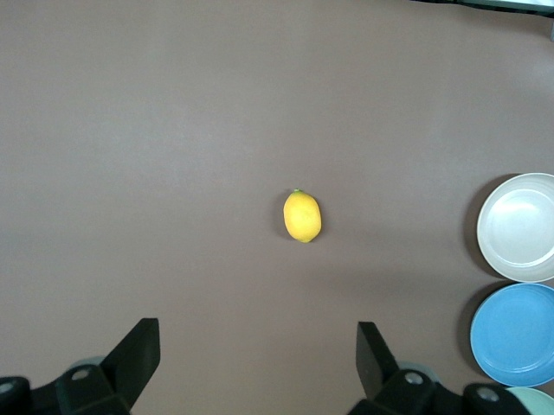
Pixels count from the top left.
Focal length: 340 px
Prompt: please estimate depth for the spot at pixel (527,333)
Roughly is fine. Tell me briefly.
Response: Depth: 0.62 m.

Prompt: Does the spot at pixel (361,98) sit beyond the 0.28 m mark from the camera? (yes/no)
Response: Yes.

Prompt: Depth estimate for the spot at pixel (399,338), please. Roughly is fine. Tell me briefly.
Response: About 0.63 m from the camera.

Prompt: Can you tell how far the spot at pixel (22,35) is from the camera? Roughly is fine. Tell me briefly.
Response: Around 0.60 m.

